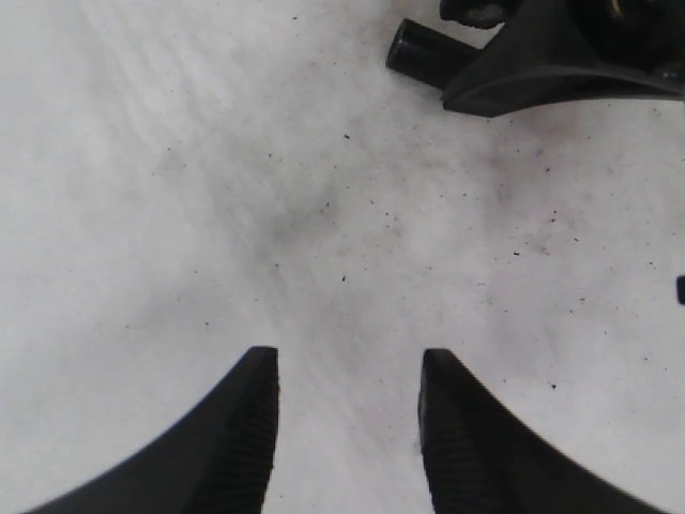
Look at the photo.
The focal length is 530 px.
The depth at the point at (409, 170) is one hundred ninety-eight millimetres.
The distance separating the point at (606, 483) and the point at (343, 328) is roughly one hundred twenty-seven millimetres.
From the lens, the point at (314, 402) is about one hundred ninety millimetres away.
The point at (414, 30) sits one hundred eighty-six millimetres from the camera.
The camera sees the point at (165, 144) at a depth of one hundred eighty-seven millimetres.
The distance separating the point at (314, 402) and the point at (165, 144) is roughly one hundred six millimetres.
In the real scene, the point at (409, 170) and the point at (390, 209) are separated by sixteen millimetres, point to point.
The point at (390, 209) is at a depth of one hundred ninety-six millimetres.
